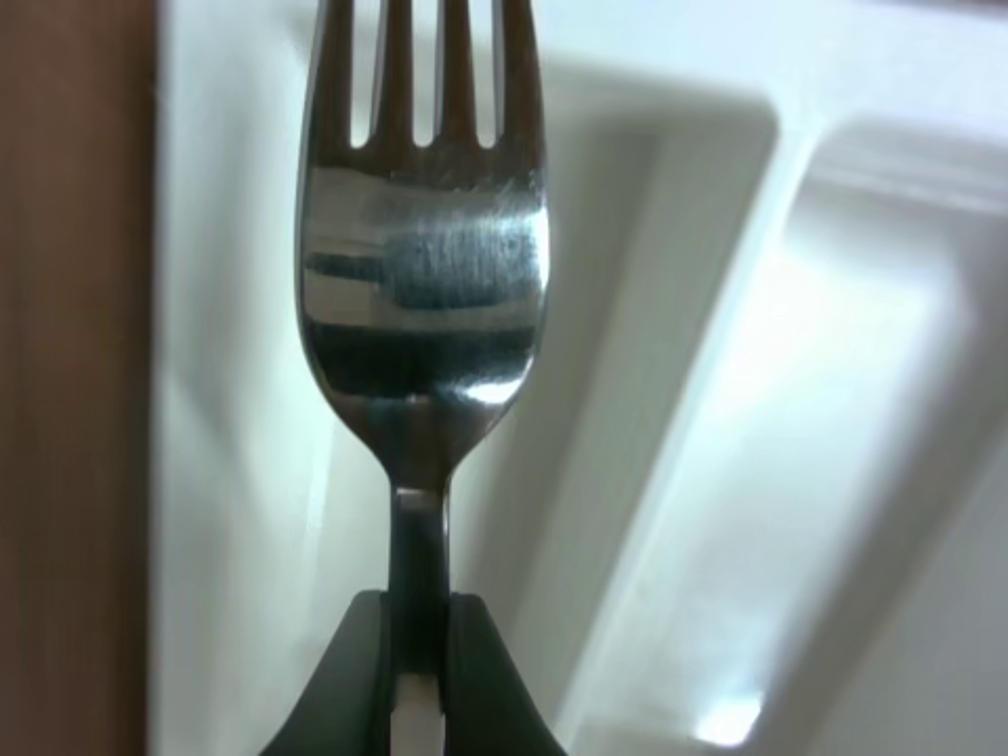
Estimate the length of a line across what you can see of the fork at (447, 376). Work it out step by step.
True size: about 2.4 cm
Edge pixels: (316, 376), (526, 376)
Size in the image = 526 - 316 = 210 px
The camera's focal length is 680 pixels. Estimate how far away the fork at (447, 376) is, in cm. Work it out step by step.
Distance from the camera = focal length * true size / size in the image = 680 * 2.4 / 210 = 7.8 cm
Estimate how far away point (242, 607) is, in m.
0.206
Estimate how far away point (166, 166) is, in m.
0.143
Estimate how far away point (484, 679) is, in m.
0.067
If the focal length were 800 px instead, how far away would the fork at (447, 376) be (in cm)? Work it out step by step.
Distance from the camera = focal length * true size / size in the image = 800 * 2.4 / 210 = 9.1 cm
